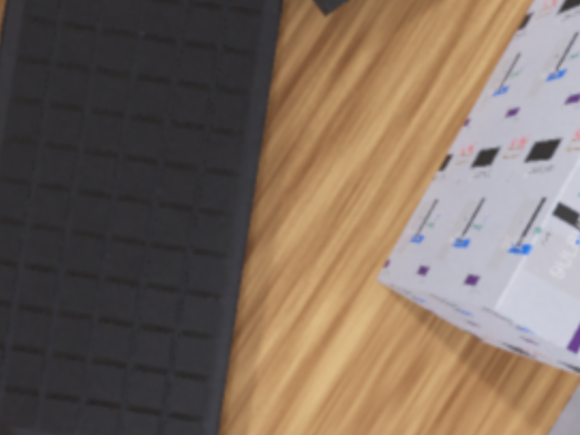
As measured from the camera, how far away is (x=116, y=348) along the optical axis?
66.5 cm

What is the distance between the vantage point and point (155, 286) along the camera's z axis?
2.199 ft

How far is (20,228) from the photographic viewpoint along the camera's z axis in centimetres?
65.8

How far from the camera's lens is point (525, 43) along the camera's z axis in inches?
26.55

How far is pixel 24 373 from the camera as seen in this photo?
0.659 meters
